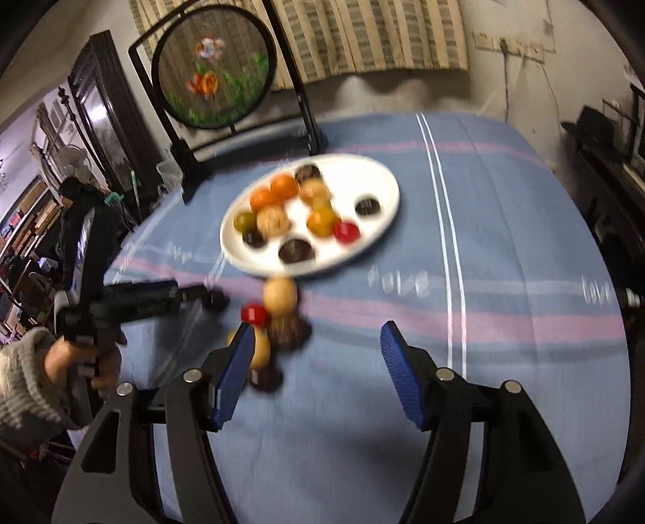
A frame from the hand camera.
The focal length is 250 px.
Distance, the surface at column 407, row 121 to the surface at column 259, row 370?
[A] 0.312 metres [B] 0.552 metres
B
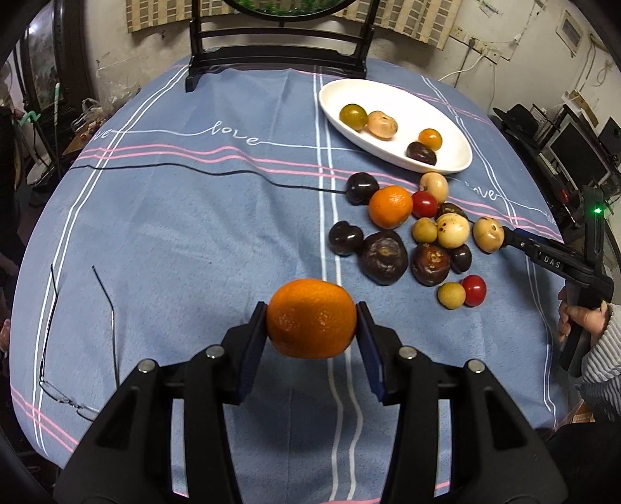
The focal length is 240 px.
Distance, the surface at column 306, row 240 to the surface at column 231, row 358?
[A] 0.147 metres [B] 0.227 metres
A
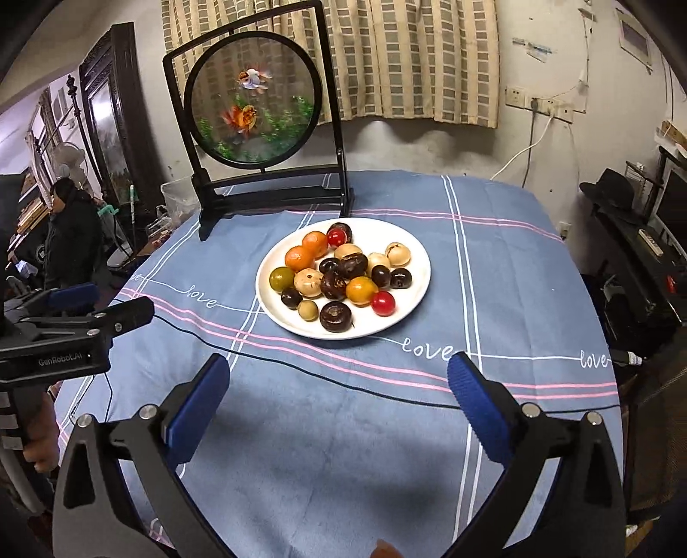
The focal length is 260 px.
Distance, the surface at column 306, row 96 to the surface at column 381, row 217?
[A] 0.133 metres [B] 0.278 metres
B
